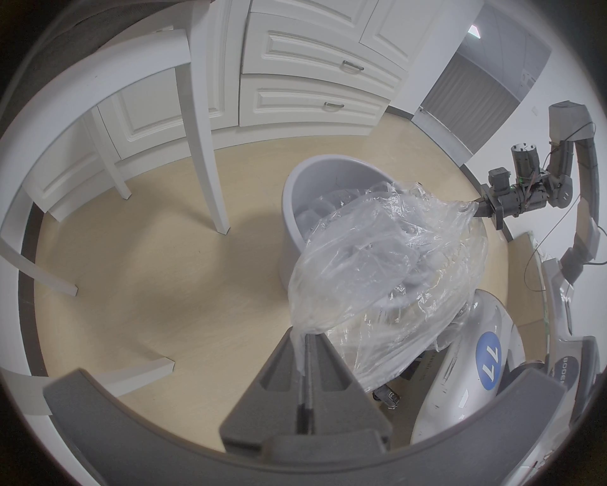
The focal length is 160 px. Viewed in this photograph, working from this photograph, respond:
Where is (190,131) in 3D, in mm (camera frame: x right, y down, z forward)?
(-141, -141, 154)

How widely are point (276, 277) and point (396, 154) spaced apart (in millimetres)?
1045

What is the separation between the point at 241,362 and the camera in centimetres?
27.1

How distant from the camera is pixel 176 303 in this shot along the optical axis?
0.930ft

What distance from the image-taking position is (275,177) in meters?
0.508

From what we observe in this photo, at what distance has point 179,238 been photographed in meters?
0.343

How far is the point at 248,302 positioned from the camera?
0.329 metres

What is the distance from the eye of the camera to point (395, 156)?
84.9 centimetres

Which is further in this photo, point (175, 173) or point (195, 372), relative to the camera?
point (175, 173)

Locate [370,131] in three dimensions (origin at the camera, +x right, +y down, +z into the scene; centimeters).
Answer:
(41.1, -68.7, 84.2)

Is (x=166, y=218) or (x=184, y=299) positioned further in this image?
(x=166, y=218)

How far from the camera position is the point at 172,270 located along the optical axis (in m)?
0.308

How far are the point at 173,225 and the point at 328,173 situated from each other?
393 mm

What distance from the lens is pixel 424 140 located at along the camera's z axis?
1.359 m

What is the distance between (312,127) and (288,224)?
2.297ft

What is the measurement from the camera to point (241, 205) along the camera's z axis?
1.415 feet

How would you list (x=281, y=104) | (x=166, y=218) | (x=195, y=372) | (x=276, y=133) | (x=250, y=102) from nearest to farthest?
(x=195, y=372), (x=166, y=218), (x=250, y=102), (x=281, y=104), (x=276, y=133)

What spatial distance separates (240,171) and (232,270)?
0.327 m

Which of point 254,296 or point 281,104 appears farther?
point 281,104

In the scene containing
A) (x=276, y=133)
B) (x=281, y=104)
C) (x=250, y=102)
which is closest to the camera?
(x=250, y=102)

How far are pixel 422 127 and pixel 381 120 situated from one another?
1.377 meters

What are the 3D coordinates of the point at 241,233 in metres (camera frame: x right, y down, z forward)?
(-0.154, -0.027, 0.395)

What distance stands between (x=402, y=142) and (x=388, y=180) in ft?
4.027
